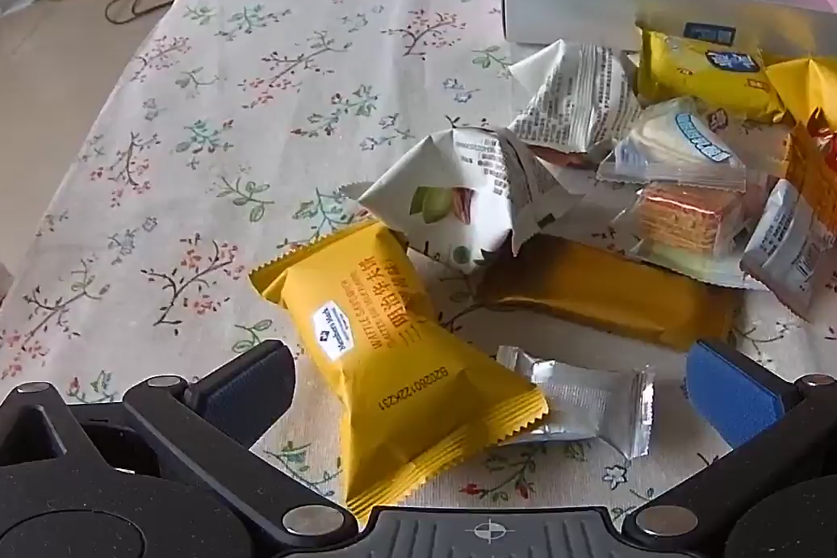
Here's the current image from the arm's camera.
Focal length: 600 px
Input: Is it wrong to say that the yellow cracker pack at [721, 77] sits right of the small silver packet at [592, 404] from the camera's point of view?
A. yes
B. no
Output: B.
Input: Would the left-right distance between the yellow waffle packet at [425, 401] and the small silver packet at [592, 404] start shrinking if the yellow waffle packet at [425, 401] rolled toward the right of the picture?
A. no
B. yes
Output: B.
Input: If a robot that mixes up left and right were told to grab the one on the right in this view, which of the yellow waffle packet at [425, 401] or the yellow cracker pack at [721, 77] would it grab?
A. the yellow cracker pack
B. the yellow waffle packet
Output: B.
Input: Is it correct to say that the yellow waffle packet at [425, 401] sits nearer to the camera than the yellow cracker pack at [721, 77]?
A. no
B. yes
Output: B.
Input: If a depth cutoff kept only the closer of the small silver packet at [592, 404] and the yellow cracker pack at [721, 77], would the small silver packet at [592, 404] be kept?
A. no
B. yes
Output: B.
